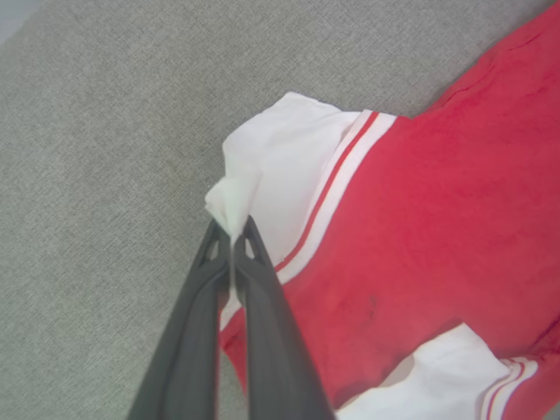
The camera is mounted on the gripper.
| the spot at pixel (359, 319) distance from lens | 19.1 cm |
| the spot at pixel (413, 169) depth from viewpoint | 19.1 cm |
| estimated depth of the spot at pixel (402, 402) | 18.9 cm |
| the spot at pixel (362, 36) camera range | 18.8 cm |
